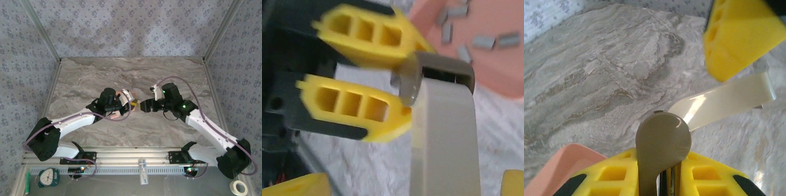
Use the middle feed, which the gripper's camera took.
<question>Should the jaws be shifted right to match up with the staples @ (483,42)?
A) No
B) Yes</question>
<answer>B</answer>
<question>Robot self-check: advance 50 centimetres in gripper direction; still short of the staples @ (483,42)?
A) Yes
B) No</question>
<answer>B</answer>
